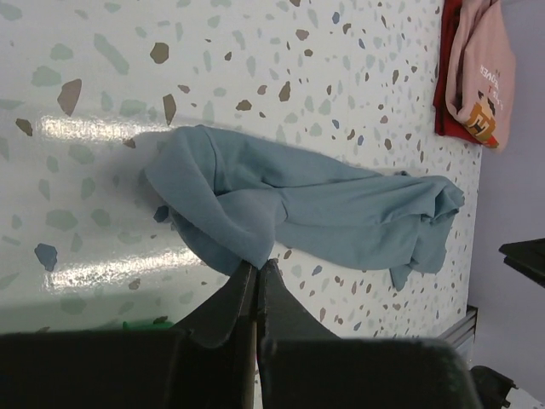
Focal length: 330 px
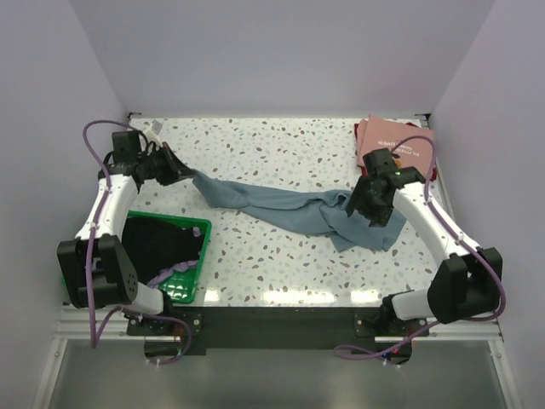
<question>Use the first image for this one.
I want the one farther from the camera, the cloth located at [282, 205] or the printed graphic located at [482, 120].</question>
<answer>printed graphic</answer>
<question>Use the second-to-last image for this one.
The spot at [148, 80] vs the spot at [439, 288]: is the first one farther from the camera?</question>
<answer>no</answer>
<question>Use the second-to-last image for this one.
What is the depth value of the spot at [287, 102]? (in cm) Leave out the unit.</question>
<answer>36.8</answer>
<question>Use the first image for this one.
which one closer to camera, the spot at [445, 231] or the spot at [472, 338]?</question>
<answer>spot at [445, 231]</answer>
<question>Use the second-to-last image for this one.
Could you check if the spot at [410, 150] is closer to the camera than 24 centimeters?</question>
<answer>no</answer>
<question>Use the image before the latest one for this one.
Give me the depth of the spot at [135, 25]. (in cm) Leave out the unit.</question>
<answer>25.8</answer>
